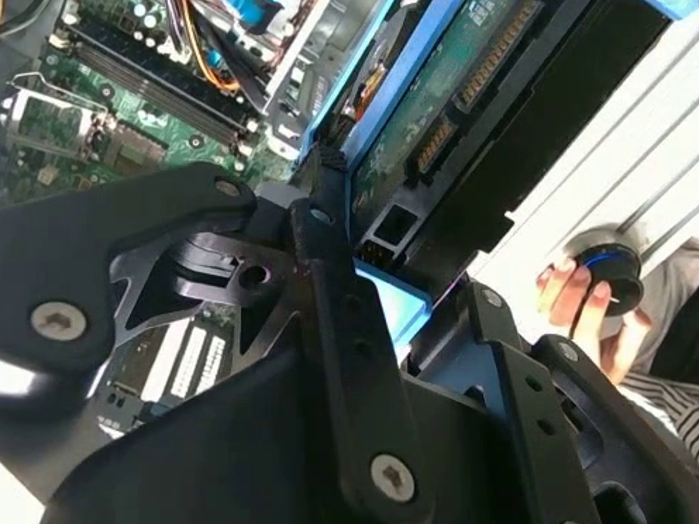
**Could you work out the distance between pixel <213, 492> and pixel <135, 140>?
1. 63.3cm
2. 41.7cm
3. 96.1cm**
2. 41.7cm

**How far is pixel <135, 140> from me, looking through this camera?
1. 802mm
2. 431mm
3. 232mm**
2. 431mm

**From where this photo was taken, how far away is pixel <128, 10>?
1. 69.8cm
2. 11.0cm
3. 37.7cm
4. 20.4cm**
3. 37.7cm

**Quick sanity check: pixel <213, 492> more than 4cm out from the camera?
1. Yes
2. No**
1. Yes

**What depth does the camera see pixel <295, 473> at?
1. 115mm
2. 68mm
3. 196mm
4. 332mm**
2. 68mm

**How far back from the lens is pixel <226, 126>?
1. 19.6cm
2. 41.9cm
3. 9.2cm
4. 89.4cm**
2. 41.9cm

